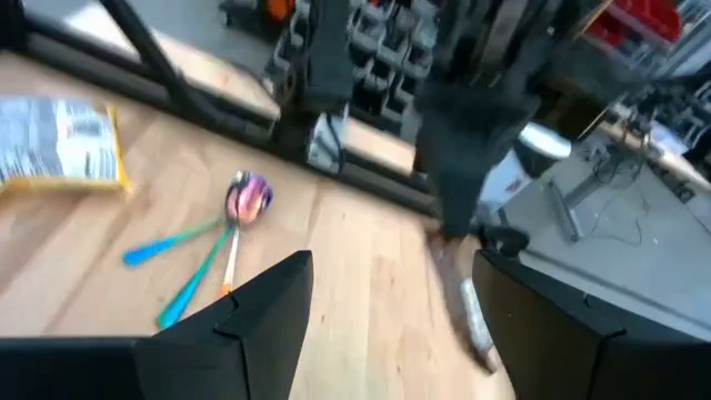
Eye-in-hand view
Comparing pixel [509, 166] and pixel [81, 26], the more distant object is pixel [509, 166].
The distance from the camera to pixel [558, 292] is 7.5 centimeters.
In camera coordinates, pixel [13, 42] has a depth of 43.8 centimeters.
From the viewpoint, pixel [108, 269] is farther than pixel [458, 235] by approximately 14.1 centimeters.
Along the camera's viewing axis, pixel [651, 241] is 337.1 centimeters out.
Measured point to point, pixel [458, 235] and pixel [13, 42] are 57.8 centimeters apart.
